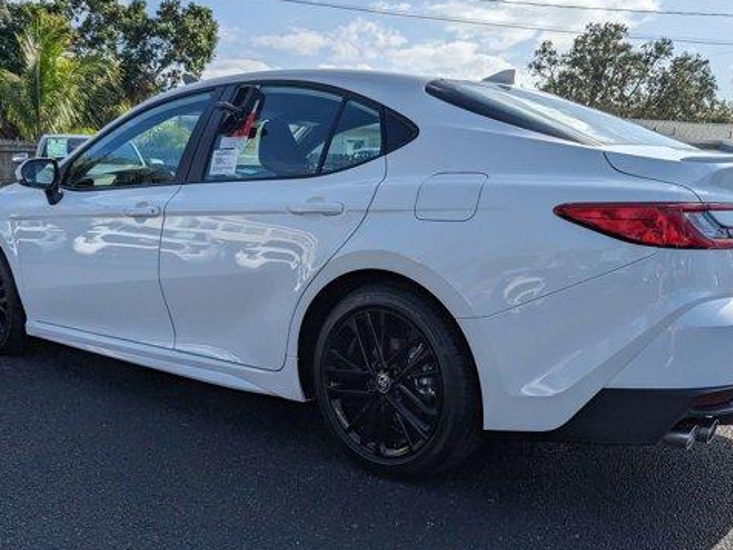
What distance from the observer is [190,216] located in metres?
3.57

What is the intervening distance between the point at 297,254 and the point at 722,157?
5.37 ft

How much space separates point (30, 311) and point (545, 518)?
322 centimetres

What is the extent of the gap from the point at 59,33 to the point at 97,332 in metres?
19.1

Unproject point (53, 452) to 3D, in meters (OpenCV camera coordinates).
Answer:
(-1.35, 0.76, 3.39)

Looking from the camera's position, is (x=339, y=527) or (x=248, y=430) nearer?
(x=339, y=527)

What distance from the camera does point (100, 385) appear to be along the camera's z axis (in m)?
4.35

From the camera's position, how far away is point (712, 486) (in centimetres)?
309

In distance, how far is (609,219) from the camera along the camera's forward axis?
2.49 m

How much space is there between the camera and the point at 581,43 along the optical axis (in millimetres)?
49025

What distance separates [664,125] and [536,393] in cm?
3899

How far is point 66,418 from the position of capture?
3.80 metres

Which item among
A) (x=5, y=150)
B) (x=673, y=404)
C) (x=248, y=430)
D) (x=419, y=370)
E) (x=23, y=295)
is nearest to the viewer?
(x=673, y=404)

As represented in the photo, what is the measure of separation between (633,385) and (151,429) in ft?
7.38

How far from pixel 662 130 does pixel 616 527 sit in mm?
36858

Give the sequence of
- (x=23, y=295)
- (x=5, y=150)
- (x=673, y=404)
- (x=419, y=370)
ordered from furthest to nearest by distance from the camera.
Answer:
(x=5, y=150)
(x=23, y=295)
(x=419, y=370)
(x=673, y=404)

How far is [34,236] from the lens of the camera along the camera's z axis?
4.46 metres

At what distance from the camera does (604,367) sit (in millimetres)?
2490

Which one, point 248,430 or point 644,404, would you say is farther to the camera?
point 248,430

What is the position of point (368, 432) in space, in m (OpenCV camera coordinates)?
(0.01, 0.64, 3.15)

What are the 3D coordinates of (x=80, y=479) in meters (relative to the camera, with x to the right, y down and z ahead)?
(-1.13, 0.81, 3.11)

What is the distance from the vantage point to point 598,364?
2.50m

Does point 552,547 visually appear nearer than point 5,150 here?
Yes
